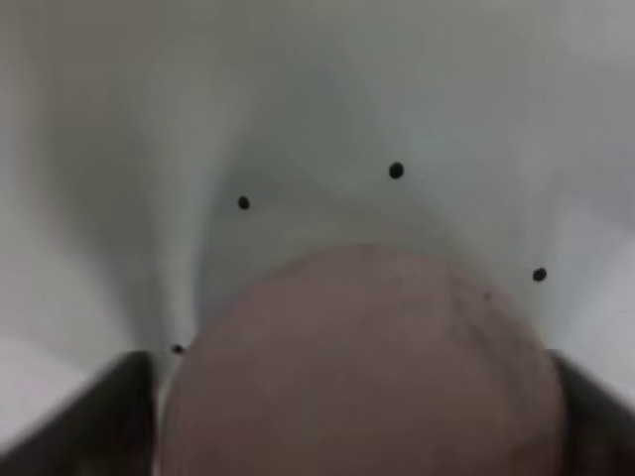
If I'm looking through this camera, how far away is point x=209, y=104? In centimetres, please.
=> 12.5 cm
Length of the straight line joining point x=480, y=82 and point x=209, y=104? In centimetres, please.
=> 5.5 cm
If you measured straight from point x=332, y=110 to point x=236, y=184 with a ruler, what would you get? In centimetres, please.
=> 2.6 cm
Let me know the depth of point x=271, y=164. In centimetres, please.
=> 12.8 cm
